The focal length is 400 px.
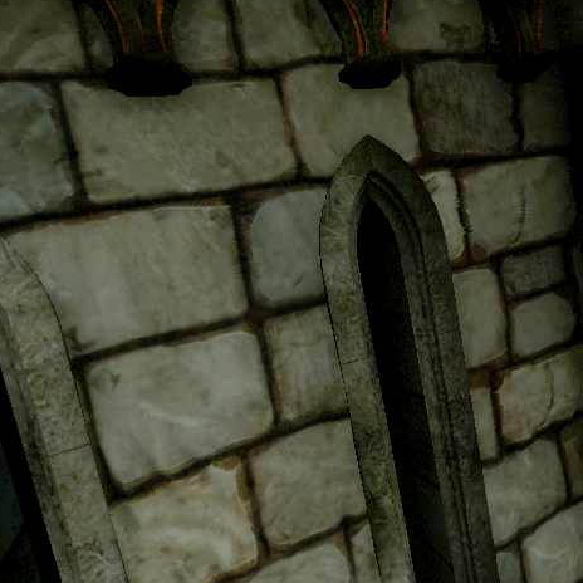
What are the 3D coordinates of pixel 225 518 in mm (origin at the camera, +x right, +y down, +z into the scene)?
(-150, 531, 956)

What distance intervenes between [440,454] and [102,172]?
1.16 metres

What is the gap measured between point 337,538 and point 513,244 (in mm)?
990

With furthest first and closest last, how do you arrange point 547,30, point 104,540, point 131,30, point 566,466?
point 566,466 > point 547,30 > point 104,540 > point 131,30

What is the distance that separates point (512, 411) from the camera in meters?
1.21

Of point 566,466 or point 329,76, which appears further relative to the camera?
point 566,466

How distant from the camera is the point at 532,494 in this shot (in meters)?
1.25

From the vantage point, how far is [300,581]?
3.34 feet

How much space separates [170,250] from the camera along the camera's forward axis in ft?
2.97

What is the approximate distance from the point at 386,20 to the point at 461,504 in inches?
54.2

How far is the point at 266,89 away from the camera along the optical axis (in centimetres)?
96

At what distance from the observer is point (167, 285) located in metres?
0.91

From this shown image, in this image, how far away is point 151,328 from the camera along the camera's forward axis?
90cm

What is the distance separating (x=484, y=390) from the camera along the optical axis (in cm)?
118

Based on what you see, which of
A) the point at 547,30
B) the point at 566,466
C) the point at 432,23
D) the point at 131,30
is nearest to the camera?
the point at 131,30

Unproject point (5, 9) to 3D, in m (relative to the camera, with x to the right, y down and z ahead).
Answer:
(-0.53, -0.53, 0.81)

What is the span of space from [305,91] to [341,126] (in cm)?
12

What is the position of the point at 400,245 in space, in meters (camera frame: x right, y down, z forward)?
(0.31, -0.13, 1.12)

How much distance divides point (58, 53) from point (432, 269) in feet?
3.23

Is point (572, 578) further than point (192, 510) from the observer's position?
Yes

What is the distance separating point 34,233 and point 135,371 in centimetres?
34

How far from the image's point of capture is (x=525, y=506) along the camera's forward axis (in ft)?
4.08
